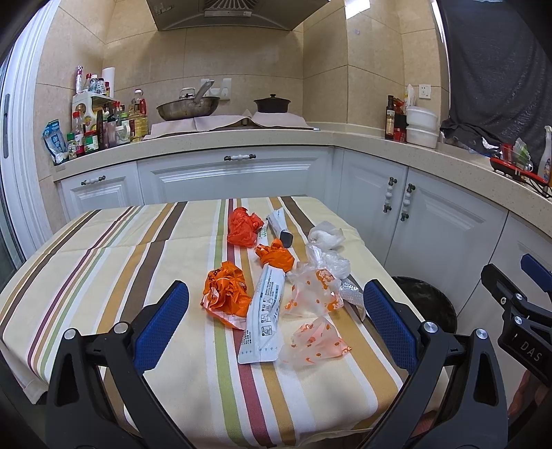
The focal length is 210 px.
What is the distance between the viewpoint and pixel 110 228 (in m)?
0.389

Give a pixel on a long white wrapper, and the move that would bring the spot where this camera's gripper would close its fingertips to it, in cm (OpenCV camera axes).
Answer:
[266,314], offset (-1.0, 5.1, 5.7)

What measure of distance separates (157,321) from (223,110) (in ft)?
4.266

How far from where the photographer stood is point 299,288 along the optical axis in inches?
8.81

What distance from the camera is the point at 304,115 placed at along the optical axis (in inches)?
50.48

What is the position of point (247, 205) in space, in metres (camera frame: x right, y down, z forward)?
(-0.072, -0.043, 0.518)

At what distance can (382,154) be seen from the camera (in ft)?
1.945

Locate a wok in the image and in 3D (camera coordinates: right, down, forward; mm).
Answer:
(188, 107), at (-377, -492, 752)

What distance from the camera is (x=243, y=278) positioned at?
0.849 feet

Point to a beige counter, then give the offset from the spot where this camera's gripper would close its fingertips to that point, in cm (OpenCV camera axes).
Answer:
(241, 138), offset (-12.5, -33.5, 57.8)

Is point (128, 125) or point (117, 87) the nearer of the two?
point (128, 125)

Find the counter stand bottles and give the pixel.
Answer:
[100, 127]

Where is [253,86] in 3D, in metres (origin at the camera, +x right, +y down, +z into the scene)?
(-0.144, -0.842, 1.119)

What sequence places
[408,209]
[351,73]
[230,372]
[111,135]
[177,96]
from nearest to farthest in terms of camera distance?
[230,372] → [408,209] → [111,135] → [351,73] → [177,96]

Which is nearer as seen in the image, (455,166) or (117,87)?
(455,166)

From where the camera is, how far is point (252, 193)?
831 millimetres

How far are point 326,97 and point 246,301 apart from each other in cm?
113.9

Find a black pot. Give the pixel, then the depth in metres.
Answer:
(272, 103), 0.933 metres

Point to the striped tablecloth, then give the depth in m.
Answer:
[120, 262], 0.283 m

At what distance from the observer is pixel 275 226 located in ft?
1.197

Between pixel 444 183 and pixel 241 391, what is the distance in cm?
59.6

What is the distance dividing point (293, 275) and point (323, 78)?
1.166 m

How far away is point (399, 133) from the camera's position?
0.893 metres
